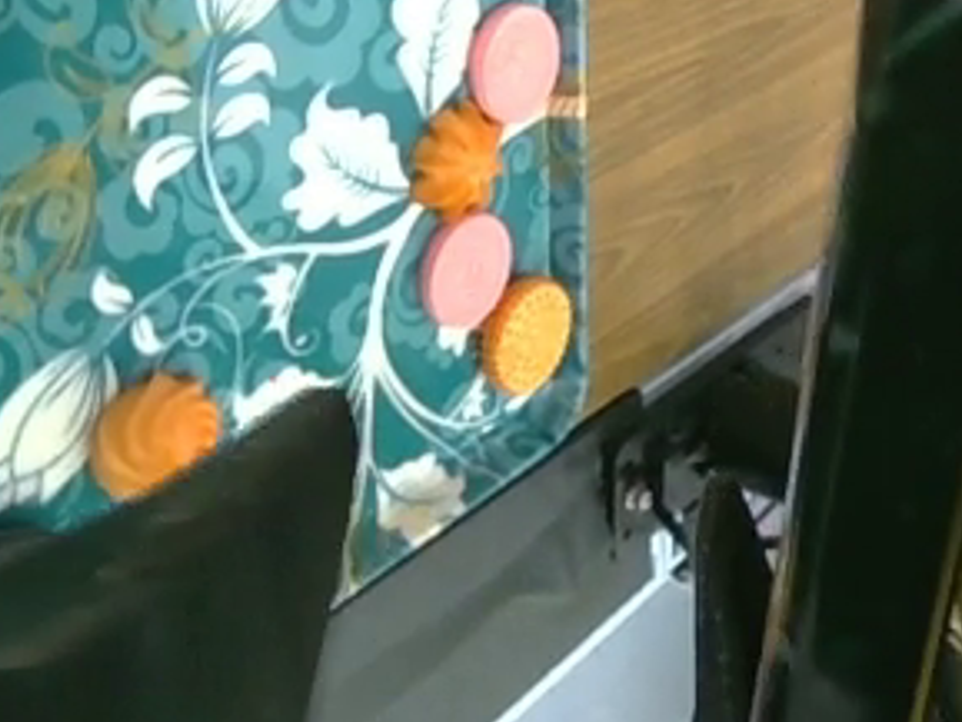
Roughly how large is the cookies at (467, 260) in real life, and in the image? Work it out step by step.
Real size ≈ 4.5 cm
Endpoints: (467, 217), (467, 331)
Size in the image = 331 − 217 = 114 px
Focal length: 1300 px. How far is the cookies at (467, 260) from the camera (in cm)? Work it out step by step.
Depth = focal length × real size / size in the image = 1300 × 4.5 / 114 = 51.3 cm
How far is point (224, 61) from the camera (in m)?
0.38
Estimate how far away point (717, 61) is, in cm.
61.0
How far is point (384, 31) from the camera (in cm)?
42.5
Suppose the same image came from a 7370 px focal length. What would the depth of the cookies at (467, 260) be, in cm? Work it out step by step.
Depth = focal length × real size / size in the image = 7370 × 4.5 / 114 = 290.9 cm
